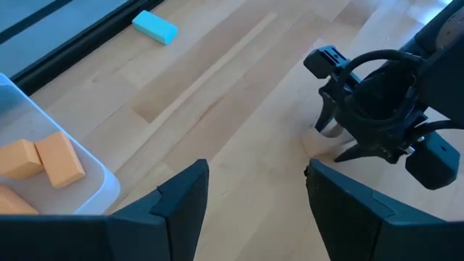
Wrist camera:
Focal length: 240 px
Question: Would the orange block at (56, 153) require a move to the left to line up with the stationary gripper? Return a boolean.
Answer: False

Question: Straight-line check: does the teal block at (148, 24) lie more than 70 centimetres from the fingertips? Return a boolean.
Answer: False

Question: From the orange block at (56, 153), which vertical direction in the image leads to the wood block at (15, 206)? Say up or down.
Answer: down

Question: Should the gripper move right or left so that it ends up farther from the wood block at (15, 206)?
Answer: right

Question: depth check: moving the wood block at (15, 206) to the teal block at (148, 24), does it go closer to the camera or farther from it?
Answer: farther

